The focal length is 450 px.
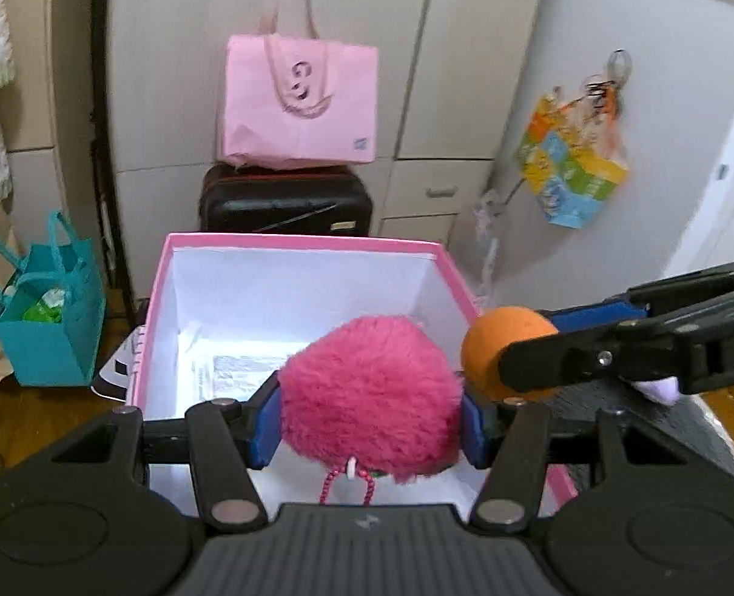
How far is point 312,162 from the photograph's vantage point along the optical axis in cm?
89.5

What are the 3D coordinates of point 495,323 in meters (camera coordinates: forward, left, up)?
(0.167, -0.049, -0.010)

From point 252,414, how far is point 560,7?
127.9cm

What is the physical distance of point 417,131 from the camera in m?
1.12

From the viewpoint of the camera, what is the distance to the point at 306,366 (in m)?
0.14

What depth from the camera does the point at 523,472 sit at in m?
0.07

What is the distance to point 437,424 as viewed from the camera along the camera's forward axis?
0.408 feet

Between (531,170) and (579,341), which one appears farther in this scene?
(531,170)

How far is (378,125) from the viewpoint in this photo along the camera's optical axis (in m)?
1.07

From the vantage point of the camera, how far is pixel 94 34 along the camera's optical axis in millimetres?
698

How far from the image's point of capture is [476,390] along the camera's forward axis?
12.9cm

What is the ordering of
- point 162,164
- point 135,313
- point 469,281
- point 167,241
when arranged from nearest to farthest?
point 167,241 → point 162,164 → point 135,313 → point 469,281

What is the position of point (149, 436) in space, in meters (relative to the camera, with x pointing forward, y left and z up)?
(0.092, 0.049, -0.032)

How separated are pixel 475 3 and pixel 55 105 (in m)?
1.05

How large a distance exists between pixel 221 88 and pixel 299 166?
0.25 meters

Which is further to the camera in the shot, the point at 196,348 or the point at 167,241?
the point at 196,348

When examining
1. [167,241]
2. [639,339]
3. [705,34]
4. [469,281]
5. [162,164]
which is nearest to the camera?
[639,339]

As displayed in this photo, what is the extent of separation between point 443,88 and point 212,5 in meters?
0.61

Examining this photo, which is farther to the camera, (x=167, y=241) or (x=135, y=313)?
(x=135, y=313)

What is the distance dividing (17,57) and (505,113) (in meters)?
1.29

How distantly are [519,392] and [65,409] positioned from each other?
115.6cm

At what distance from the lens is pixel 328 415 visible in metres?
0.13

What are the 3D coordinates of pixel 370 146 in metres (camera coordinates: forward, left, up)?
(0.910, -0.007, 0.316)
